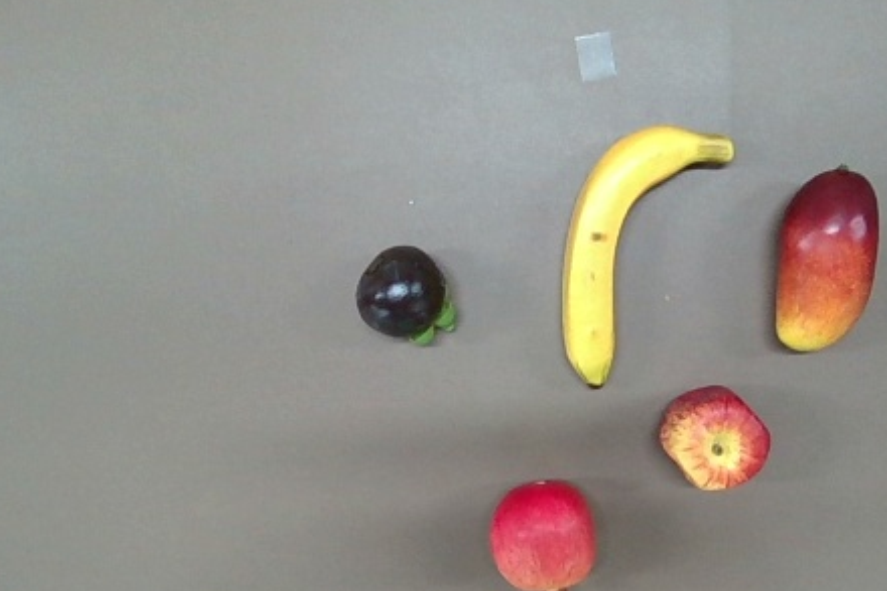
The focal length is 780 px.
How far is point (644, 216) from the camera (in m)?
0.553
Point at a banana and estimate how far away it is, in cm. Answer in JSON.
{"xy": [650, 156], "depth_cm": 51.4}
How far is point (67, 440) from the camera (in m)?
0.595
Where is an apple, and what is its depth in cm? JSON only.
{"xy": [716, 438], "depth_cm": 51.5}
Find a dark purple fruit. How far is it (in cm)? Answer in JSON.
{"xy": [404, 299], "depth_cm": 51.6}
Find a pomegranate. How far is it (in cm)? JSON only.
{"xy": [543, 525], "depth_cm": 52.8}
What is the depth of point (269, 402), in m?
0.584
